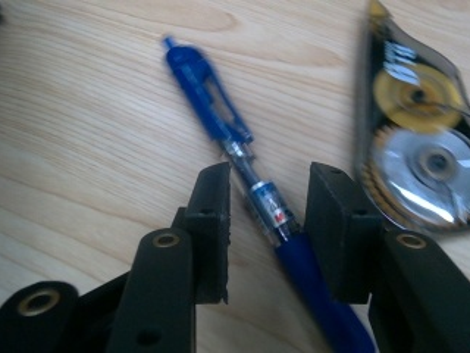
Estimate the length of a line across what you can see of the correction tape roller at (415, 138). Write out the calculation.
Physical size ≈ 7.3 cm
Edge pixels: (366, 55), (469, 228)
Size in the image = √((469 - 366)² + (228 - 55)²) = 201 px
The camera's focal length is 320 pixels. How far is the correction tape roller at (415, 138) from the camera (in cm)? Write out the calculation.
Distance = focal length · physical size / size in the image = 320 · 7.3 / 201 = 11.6 cm
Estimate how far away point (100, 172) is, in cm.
11.7
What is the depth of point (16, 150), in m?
0.120
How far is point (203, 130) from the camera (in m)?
0.124
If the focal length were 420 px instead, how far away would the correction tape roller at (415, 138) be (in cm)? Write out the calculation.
Distance = focal length · physical size / size in the image = 420 · 7.3 / 201 = 15.3 cm
